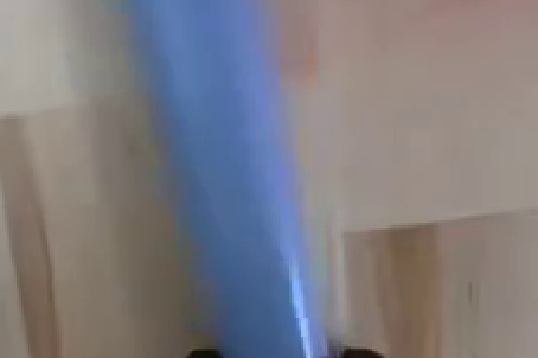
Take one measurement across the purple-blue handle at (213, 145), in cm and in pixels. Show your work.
Actual span: about 1.4 cm
Opposite edges: (170, 157), (285, 127)
Span in pixels = sqrt((285 - 170)^2 + (157 - 127)^2) = 119 px
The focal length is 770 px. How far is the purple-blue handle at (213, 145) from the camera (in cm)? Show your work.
Depth = focal length * actual span / span in pixels = 770 * 1.4 / 119 = 9.1 cm
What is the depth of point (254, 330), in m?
0.10
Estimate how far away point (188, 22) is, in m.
0.09
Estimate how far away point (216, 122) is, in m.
0.09
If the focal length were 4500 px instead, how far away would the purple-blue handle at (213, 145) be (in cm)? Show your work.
Depth = focal length * actual span / span in pixels = 4500 * 1.4 / 119 = 52.9 cm
